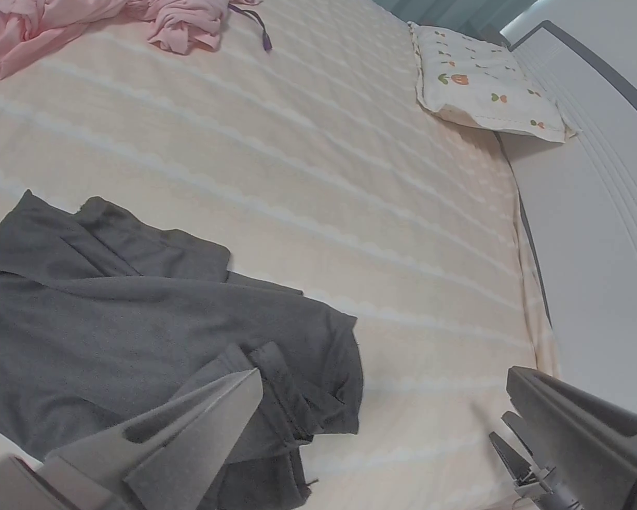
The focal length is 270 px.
The camera sees point x=398, y=476 at a depth of 22.3 cm.
The camera sees point x=527, y=307 at a depth of 44.5 cm.
The camera sees point x=456, y=374 at a depth of 30.4 cm.
The camera sees point x=468, y=397 at a depth of 29.5 cm.
